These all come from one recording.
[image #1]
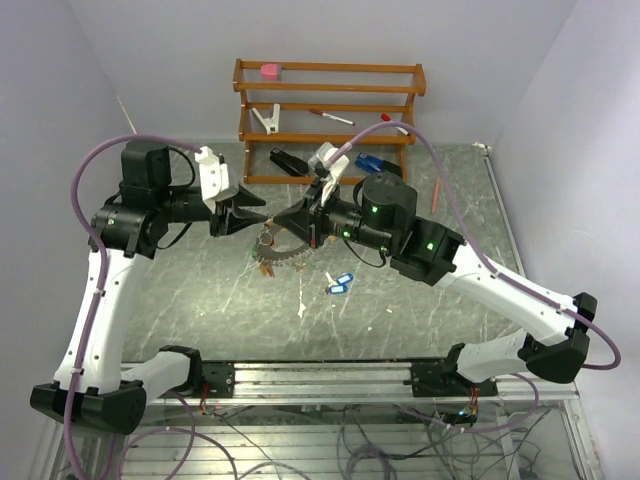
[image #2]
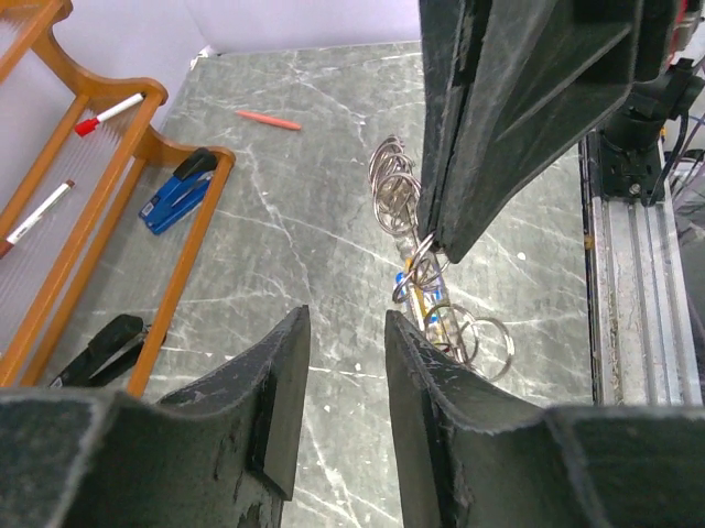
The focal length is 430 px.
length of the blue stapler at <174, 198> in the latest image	5.9 in
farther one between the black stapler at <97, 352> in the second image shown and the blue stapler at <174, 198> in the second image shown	the blue stapler
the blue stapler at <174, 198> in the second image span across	2.2 in
